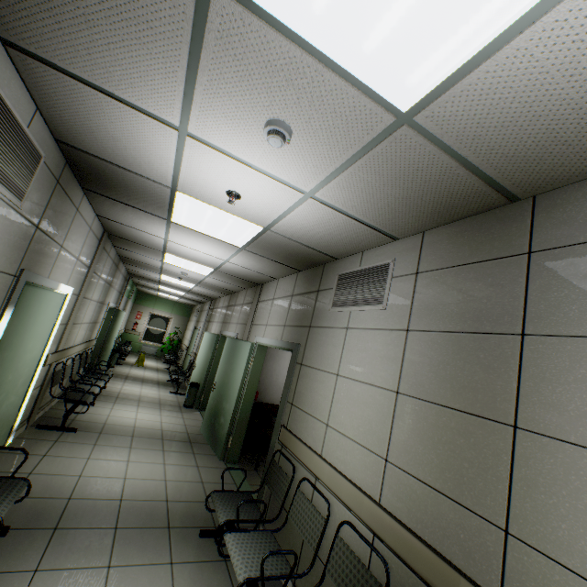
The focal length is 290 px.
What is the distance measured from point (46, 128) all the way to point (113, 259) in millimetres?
4803

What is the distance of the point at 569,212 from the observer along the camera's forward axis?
1596mm

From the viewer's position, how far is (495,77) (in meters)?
1.18

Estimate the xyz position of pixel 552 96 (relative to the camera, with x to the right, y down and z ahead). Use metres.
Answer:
(1.06, -0.80, 1.20)

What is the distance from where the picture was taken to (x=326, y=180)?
7.03 feet

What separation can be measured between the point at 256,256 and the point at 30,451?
3.94m

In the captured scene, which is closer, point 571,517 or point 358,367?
point 571,517

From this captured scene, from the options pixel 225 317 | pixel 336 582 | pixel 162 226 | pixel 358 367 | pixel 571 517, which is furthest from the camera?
pixel 225 317

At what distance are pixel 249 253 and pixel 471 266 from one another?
3.00 meters

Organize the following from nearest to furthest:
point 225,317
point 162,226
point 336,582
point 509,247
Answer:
point 509,247 < point 336,582 < point 162,226 < point 225,317

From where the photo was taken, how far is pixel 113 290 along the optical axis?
8047 millimetres

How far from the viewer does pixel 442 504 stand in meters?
1.71

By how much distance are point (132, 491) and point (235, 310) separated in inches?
182

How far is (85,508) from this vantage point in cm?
304

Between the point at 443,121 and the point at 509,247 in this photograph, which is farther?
the point at 509,247

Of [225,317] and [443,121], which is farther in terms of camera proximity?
[225,317]

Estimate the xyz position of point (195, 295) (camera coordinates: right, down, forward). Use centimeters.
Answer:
(-379, 9, 1140)

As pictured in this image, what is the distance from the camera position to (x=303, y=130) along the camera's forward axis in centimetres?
171

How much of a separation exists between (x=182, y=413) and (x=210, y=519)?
168 inches

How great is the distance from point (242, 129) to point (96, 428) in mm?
5593

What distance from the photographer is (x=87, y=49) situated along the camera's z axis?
1527 millimetres

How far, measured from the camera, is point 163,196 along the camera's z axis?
3.10m

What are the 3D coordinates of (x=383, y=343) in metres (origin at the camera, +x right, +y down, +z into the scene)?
(0.78, 0.43, 2.54)
